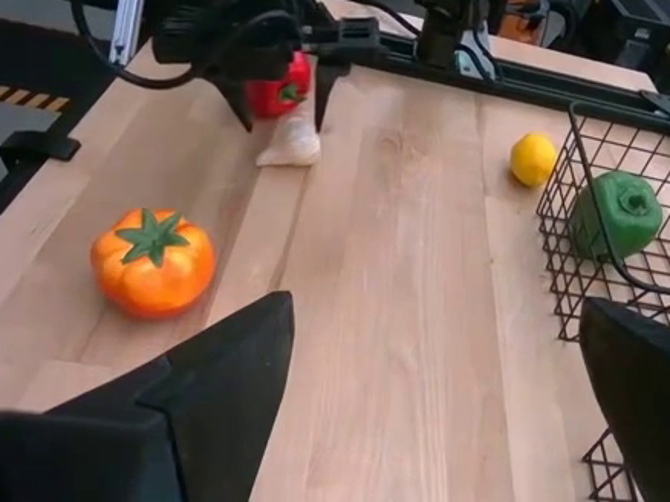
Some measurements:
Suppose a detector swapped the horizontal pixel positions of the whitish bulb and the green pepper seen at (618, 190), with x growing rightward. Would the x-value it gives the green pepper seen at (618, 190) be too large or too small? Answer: too small
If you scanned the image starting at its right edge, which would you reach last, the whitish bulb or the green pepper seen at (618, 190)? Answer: the whitish bulb
